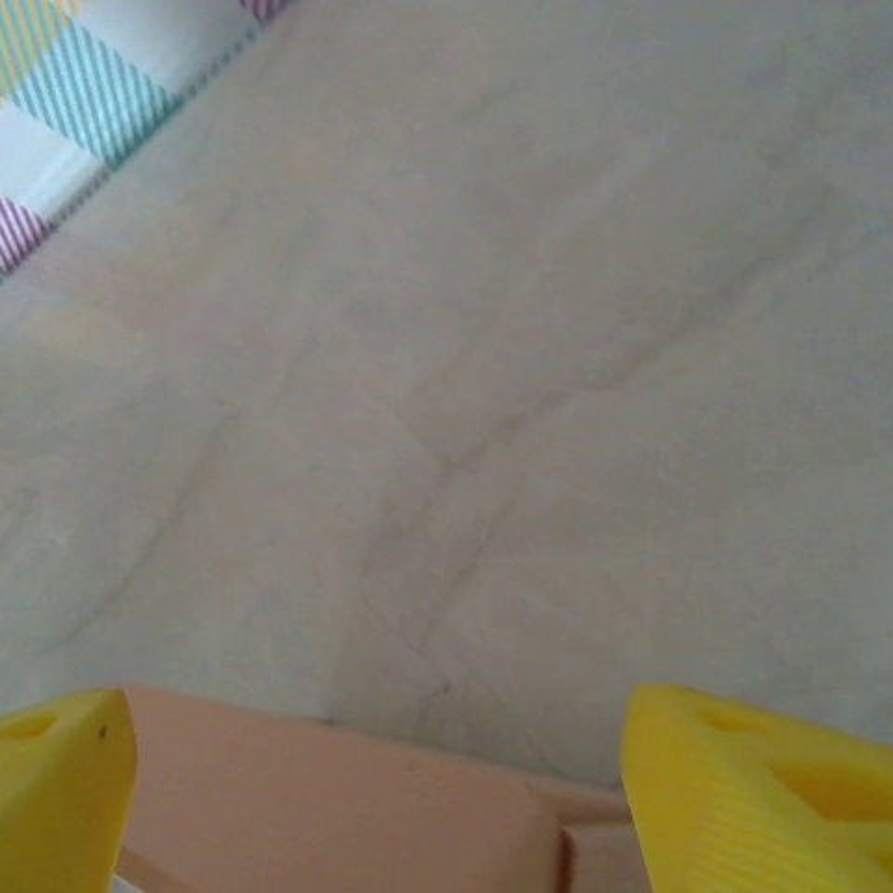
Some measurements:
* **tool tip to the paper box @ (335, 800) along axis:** 3.5 centimetres.
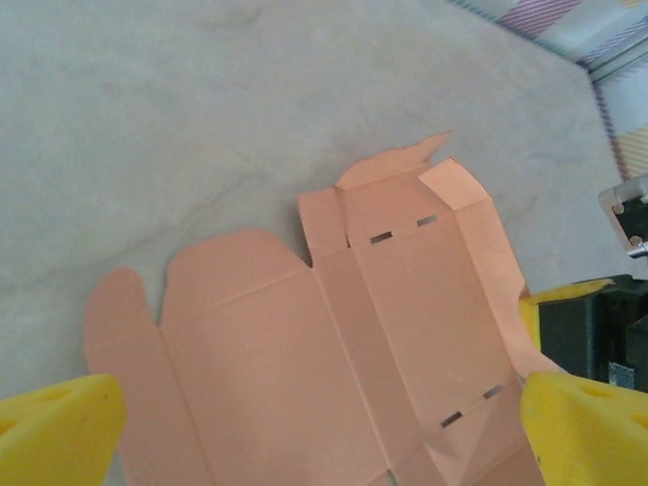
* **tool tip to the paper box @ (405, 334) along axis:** 16.4 centimetres.
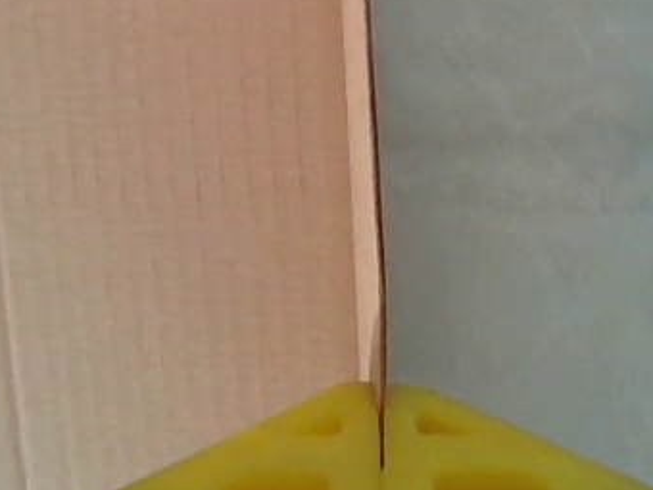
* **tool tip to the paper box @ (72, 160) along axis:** 4.3 centimetres.
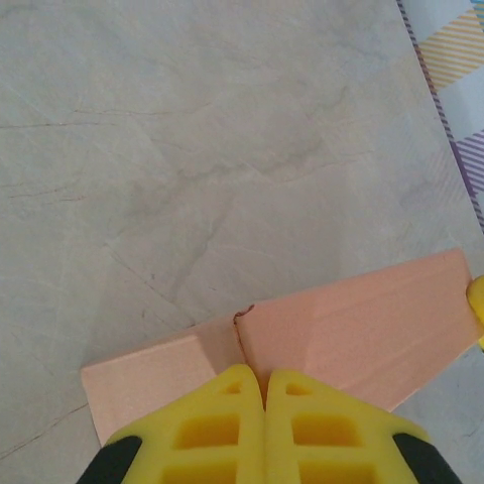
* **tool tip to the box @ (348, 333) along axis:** 3.1 centimetres.
